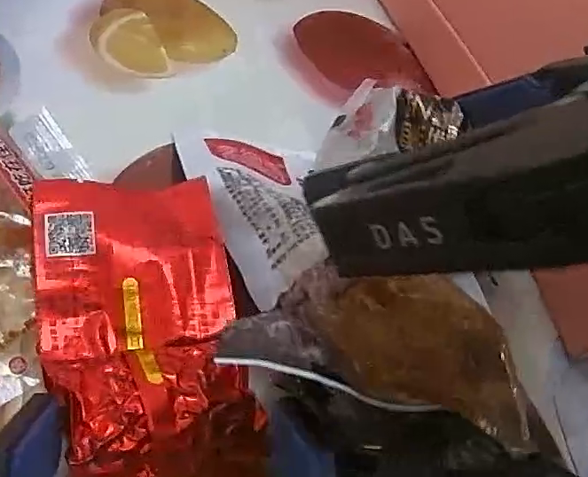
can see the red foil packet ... Yes
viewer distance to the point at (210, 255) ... 18.4 cm
